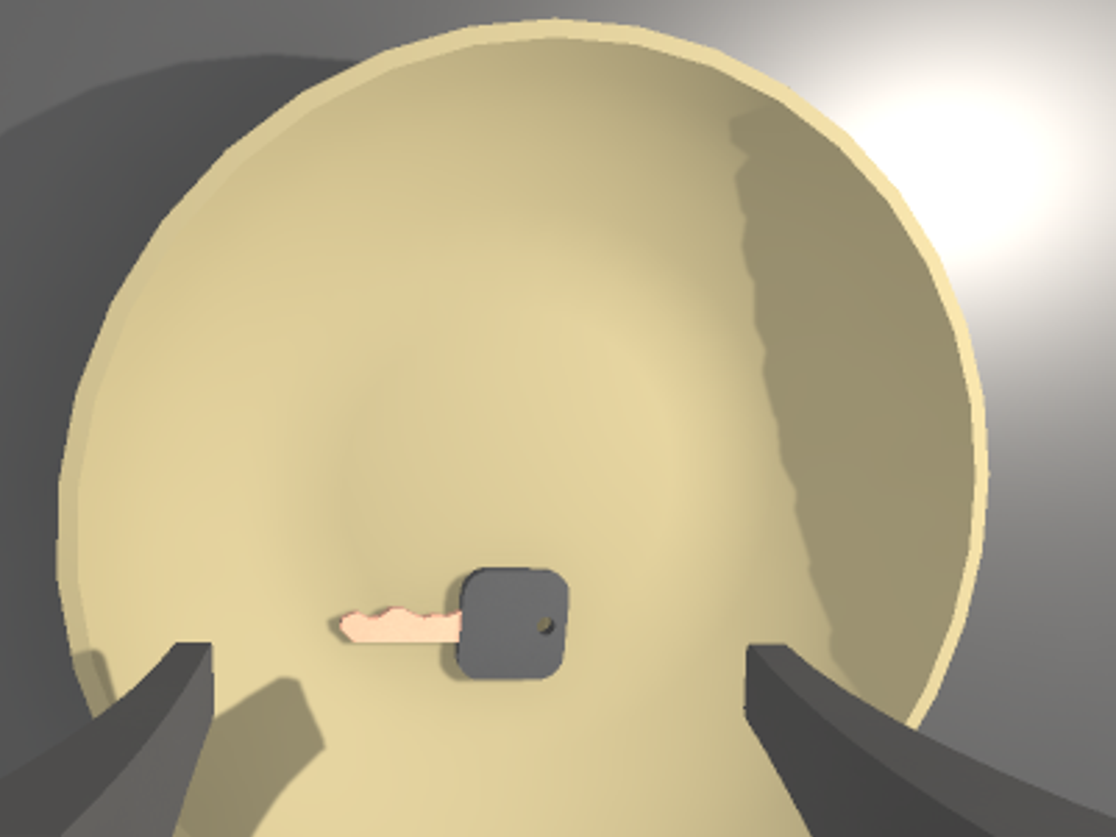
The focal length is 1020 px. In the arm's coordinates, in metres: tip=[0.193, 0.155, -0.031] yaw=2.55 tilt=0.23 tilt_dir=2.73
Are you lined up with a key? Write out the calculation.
Key: at (485, 624)
Going straight down, the gripper lands at: (409, 578)
Gap right in the picture: about 0.016 m
Gap up in the picture: about -0.009 m
Picture right, in the arm's axes = (cos(yaw), sin(yaw)) = (cos(2.55), sin(2.55)) = (-0.830, 0.558)
Picture up, in the arm's axes = (-sin(yaw), cos(yaw)) = (-0.558, -0.830)
Move = gap right * picture right + gap up * picture up = 0.016 * (-0.830, 0.558) + (-0.009) * (-0.558, -0.830) = (-0.008, 0.016) m
Goal = tip + move = (0.193, 0.155) + (-0.008, 0.016) = (0.185, 0.171) m
Length of the move = sqrt((-0.008)^2 + 0.016^2) = 0.018 m
Lined up (within 0.02 m)? 0.018 < 0.02, so yes
